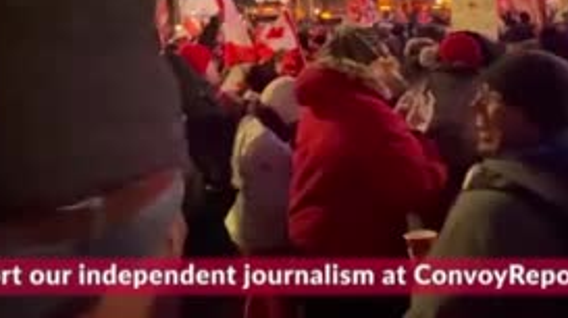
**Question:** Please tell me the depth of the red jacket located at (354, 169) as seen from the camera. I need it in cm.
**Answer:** 465.5cm

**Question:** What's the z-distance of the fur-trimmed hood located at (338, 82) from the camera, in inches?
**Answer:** 187.3in

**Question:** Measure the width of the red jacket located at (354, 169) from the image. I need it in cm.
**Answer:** 66.6cm

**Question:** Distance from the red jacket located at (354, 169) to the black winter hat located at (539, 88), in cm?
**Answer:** 105.5cm

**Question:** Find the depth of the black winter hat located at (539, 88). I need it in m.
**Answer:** 3.761m

